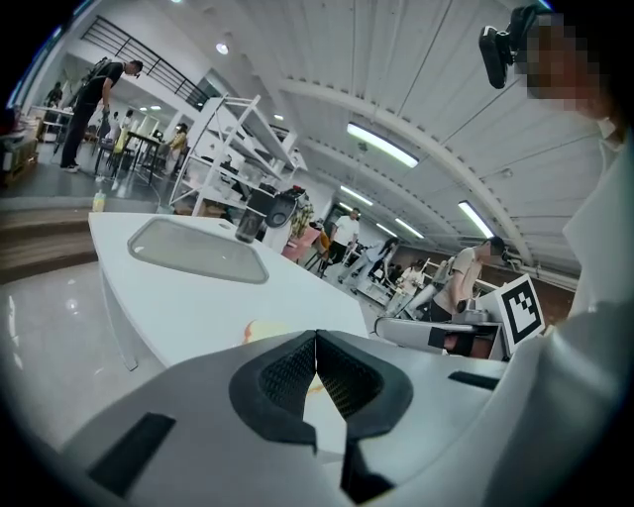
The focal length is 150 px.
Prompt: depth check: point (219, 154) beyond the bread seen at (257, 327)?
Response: yes

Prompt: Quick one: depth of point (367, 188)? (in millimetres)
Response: 4343

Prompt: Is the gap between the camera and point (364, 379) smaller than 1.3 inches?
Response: no

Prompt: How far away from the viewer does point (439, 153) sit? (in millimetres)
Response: 1490

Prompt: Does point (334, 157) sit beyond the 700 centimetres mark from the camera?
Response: no

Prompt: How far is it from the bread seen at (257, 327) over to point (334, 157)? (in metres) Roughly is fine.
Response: 4.23

